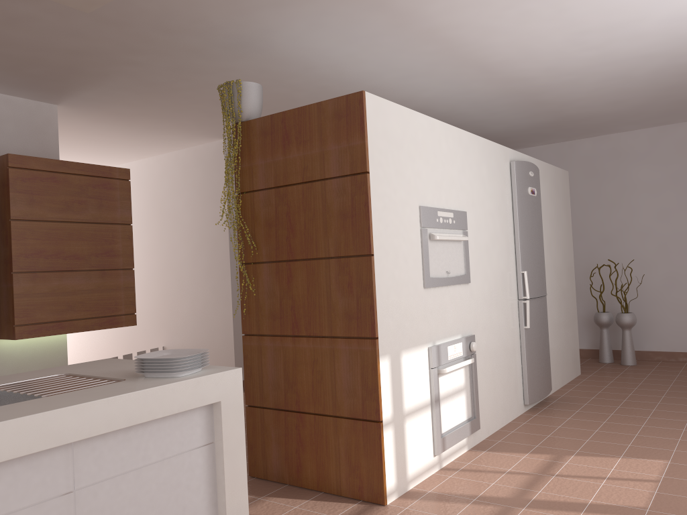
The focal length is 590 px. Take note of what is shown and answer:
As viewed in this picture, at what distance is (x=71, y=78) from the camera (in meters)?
3.93

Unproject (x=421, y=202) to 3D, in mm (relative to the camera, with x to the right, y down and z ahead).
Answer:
(435, -304, 3310)

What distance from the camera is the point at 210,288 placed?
6.02 meters

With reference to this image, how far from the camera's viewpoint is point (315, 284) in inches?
121

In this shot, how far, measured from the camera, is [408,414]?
10.0ft

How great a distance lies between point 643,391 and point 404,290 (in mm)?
3014

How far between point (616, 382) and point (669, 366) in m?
1.05

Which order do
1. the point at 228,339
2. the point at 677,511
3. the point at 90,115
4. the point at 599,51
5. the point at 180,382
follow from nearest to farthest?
the point at 180,382
the point at 677,511
the point at 599,51
the point at 90,115
the point at 228,339

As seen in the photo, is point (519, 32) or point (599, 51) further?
point (599, 51)

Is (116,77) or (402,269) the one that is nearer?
(402,269)

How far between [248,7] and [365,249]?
1.38 meters

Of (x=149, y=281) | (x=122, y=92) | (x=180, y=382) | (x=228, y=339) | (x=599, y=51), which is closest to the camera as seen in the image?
(x=180, y=382)

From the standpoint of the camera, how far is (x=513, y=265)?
175 inches

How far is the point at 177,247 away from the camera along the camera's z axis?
631 cm

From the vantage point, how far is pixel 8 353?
13.5 ft

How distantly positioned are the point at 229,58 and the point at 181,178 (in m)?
2.77

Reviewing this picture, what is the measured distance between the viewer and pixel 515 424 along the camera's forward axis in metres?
4.14

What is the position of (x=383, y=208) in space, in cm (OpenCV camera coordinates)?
(20, -24, 297)

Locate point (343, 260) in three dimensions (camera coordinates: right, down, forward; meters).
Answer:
(0.00, 0.02, 2.96)

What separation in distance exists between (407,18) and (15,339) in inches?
122

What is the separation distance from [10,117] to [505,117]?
4.14 meters

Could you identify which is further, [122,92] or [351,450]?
[122,92]

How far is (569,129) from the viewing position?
624 cm
